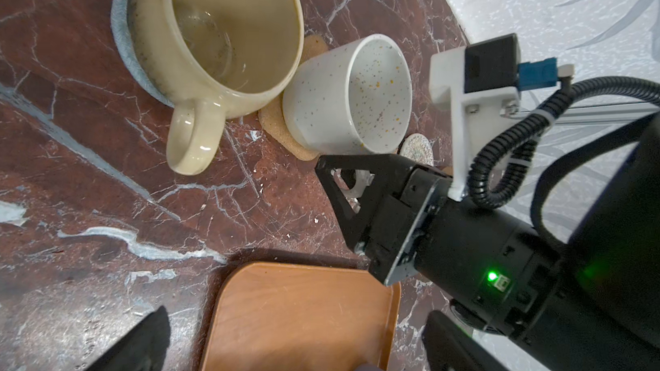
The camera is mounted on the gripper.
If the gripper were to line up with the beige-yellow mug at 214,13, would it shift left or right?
Left
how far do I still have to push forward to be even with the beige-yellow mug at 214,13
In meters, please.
0.180 meters
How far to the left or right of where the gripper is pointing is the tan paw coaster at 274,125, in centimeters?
Left: 1.9 centimeters
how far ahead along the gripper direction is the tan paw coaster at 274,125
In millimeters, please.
201 millimeters
